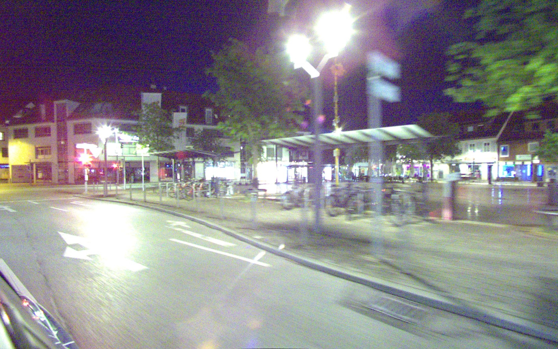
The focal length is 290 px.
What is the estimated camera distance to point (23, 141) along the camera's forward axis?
5114 centimetres

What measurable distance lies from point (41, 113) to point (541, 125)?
75.6 m

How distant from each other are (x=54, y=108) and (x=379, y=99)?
2324 inches

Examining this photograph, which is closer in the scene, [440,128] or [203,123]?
[440,128]

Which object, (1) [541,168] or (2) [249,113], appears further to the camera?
(1) [541,168]

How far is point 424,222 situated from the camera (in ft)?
24.9

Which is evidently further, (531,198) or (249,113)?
(531,198)

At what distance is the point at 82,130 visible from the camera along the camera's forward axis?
46.5 m

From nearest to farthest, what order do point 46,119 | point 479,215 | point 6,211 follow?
point 479,215
point 6,211
point 46,119

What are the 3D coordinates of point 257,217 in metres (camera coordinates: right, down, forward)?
(-0.53, 1.32, 8.92)

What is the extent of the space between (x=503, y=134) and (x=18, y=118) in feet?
288

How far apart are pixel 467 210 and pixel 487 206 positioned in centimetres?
172

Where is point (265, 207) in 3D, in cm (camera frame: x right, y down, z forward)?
(-36, 127, 1117)

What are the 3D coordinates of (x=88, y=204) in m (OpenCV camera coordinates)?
(-9.91, 1.62, 15.46)

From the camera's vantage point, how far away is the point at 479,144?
143 feet

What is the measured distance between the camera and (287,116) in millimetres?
14246

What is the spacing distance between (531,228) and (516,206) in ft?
17.2

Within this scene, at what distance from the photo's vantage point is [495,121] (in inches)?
1698

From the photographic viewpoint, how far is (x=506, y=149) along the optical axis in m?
40.3

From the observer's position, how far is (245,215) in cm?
932

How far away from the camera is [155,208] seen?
1259 cm

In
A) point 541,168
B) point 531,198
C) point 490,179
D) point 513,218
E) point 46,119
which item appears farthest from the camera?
point 46,119

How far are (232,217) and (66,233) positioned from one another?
14.4ft
